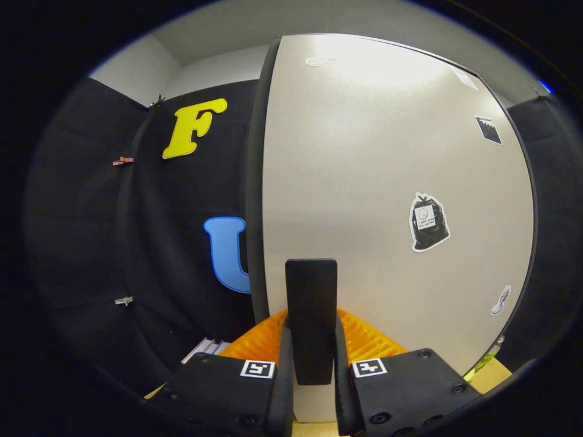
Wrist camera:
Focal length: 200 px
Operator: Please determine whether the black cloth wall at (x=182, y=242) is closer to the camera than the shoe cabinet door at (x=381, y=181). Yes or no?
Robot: no
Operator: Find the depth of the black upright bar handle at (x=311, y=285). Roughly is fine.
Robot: 0.11 metres
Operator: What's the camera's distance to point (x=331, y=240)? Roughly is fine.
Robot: 0.15 metres
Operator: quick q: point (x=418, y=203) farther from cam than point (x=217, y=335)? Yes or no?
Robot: no
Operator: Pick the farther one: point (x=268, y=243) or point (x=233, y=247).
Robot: point (x=233, y=247)
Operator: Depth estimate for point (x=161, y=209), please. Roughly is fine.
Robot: 0.67 metres
